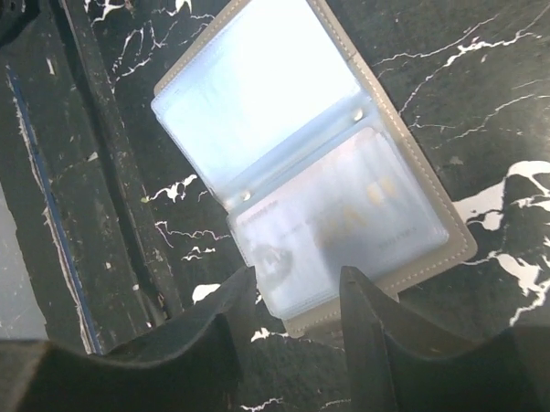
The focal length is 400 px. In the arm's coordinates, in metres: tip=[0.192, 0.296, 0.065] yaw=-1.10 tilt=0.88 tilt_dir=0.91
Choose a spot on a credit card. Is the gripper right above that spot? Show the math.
Credit card: at (343, 219)
Going straight down, the gripper lands at: (334, 257)
Gap right in the picture ≈ 0.005 m
Gap up in the picture ≈ 0.017 m
Picture right, in the arm's axes = (cos(yaw), sin(yaw)) = (cos(-1.10), sin(-1.10)) = (0.454, -0.891)
Picture up, in the arm's axes = (-sin(yaw), cos(yaw)) = (0.891, 0.454)
Move = gap right × picture right + gap up × picture up = 0.005 × (0.454, -0.891) + 0.017 × (0.891, 0.454) = (0.017, 0.003) m
New position = tip + move = (0.192, 0.296) + (0.017, 0.003) = (0.209, 0.299) m
Length of the move = √(0.017² + 0.003²) = 0.017 m
Lined up (within 0.02 m)? 0.017 < 0.02, so yes
